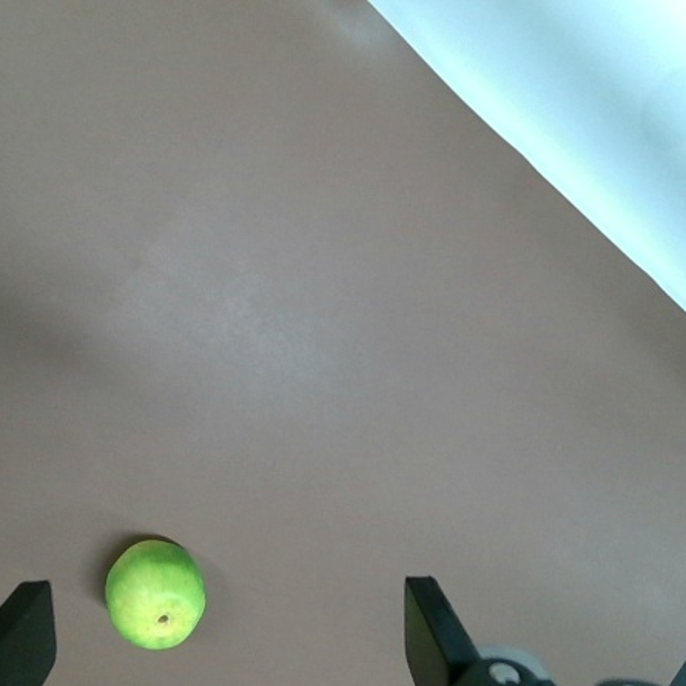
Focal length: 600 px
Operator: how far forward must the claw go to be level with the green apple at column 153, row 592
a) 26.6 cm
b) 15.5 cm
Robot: a
